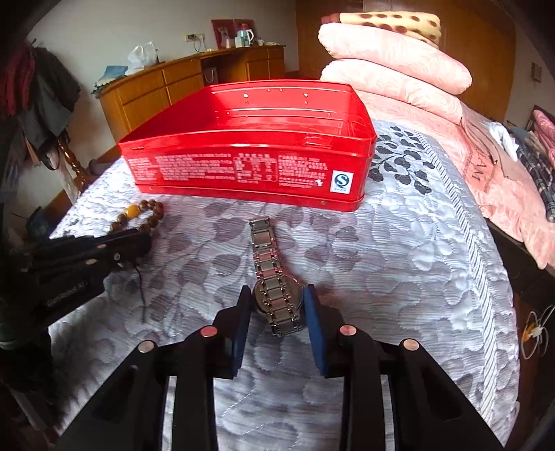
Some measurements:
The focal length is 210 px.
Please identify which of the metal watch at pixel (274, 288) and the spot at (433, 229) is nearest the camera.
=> the metal watch at pixel (274, 288)
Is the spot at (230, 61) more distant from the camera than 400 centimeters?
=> no
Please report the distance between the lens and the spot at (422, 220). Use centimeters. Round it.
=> 16 centimeters
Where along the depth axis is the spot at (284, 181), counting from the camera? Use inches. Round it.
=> 6 inches
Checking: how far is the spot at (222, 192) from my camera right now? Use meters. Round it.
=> 0.18 meters
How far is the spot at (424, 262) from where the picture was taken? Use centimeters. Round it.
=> 13 centimeters
